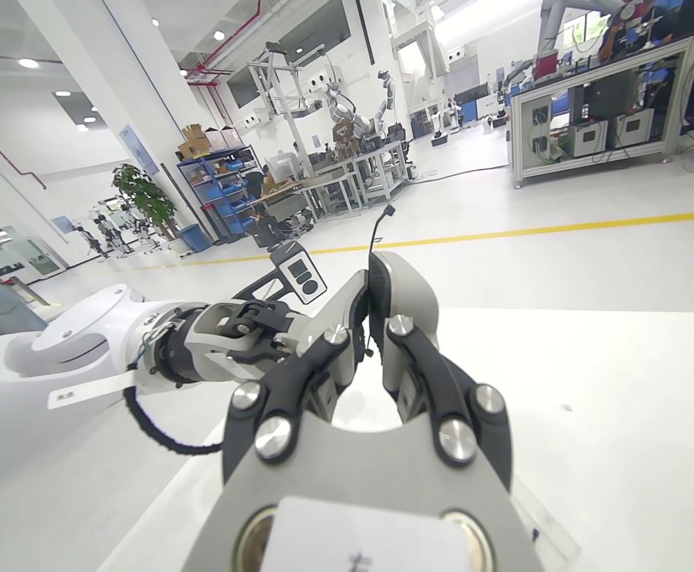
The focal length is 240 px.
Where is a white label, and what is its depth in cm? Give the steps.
Pixel: (314, 535)
Edge pixels: (271, 534), (465, 534)
Size in pixels = 465 - 271 = 194 px
Real size ≈ 3.5 cm
Distance from the camera = focal length · real size / size in pixels = 240 · 3.5 / 194 = 4.3 cm
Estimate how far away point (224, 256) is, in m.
4.167
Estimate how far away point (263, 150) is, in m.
5.843
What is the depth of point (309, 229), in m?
3.947
